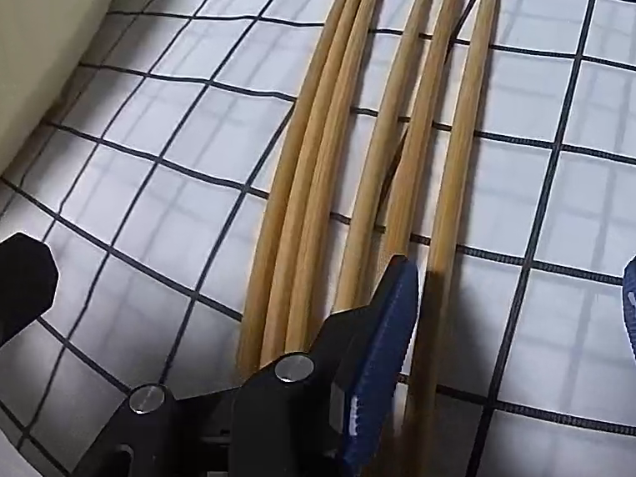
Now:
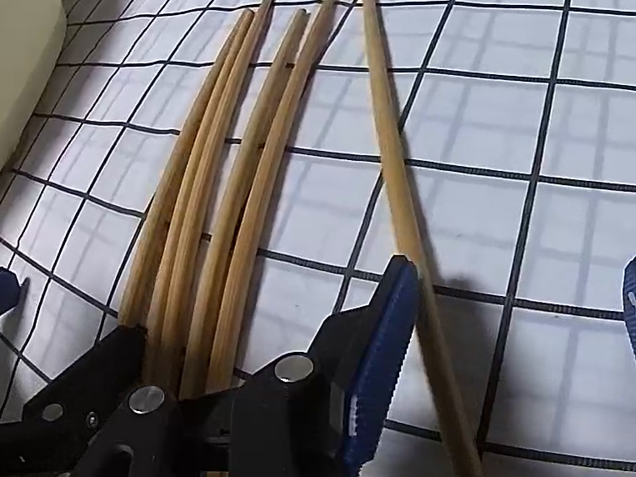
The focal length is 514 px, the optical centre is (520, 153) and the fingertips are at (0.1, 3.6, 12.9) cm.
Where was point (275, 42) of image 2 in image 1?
[398, 9]
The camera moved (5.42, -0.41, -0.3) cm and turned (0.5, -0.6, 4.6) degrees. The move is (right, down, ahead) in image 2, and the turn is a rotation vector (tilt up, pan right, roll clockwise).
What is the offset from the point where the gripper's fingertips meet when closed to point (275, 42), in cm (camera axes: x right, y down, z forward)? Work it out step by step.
Same point in image 1: (398, 9)
Lens distortion: too large to triangulate
Estimated depth ≈ 20.0 cm
Right of the camera ≈ -10.6 cm
Down from the camera ≈ -4.8 cm
From the fingertips = (right, down, depth) - fingertips = (-10.6, -4.8, 20.0) - (0.1, 3.6, 12.9) = (-10.7, -8.4, 7.1) cm
Is that point where the fingertips would close? no
